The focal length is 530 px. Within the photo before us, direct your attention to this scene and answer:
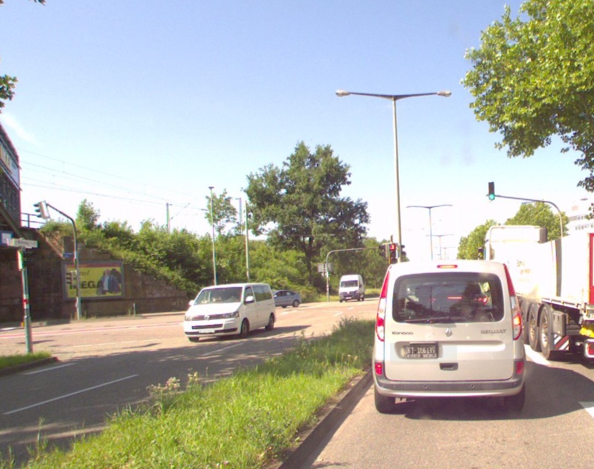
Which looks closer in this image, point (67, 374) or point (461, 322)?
point (461, 322)

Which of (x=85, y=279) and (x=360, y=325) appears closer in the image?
(x=360, y=325)

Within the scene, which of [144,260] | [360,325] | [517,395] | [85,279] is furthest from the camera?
[144,260]

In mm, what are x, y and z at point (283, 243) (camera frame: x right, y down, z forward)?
(-1037, 1284, 75512)

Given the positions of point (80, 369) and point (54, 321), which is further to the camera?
point (54, 321)

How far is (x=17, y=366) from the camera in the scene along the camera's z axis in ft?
46.5

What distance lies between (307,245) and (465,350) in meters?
73.7

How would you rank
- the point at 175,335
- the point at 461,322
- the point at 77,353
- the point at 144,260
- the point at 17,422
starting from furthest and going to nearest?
the point at 144,260 > the point at 175,335 > the point at 77,353 > the point at 17,422 > the point at 461,322

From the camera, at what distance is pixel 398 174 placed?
24374 mm

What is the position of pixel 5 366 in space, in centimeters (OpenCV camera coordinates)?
(-634, 305, 1395)

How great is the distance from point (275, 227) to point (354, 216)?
11.6 meters

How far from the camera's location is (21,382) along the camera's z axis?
12.3 metres

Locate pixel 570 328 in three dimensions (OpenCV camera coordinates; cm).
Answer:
(450, 150, 785)

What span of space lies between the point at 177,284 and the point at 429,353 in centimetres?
4231

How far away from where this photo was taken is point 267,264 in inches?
2546

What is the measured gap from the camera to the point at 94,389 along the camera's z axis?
9.96 m

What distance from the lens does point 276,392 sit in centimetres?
616

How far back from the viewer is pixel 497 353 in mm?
5347

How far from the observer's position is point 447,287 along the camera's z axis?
26.2 feet

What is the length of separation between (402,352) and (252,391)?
1.91 meters

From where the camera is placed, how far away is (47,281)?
43648 mm

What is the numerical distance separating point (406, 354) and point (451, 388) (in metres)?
0.62

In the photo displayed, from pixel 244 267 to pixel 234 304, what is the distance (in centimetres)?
3685
